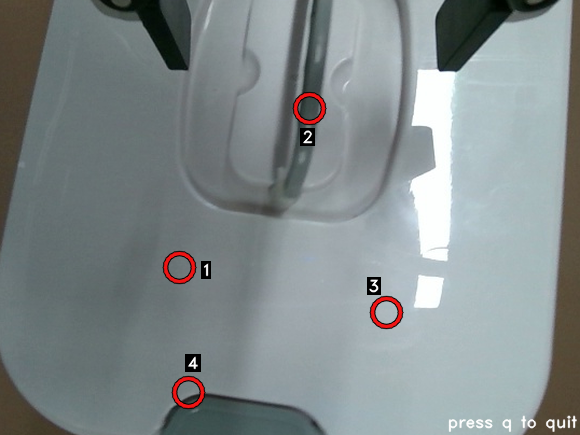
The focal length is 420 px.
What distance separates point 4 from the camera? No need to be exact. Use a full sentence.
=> The range from the camera to point 4 is 21 centimeters.
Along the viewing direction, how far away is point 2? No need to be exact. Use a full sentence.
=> The estimated depth of point 2 from the camera is 22 centimeters.
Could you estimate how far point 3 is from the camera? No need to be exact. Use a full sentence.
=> Point 3 is at a depth of 21 centimeters.
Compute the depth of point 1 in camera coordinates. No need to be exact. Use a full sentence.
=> From where the picture was taken, point 1 is about 22 centimeters away.
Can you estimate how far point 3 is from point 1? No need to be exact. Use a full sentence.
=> Between point 1 and point 3, the distance is 11 centimeters.
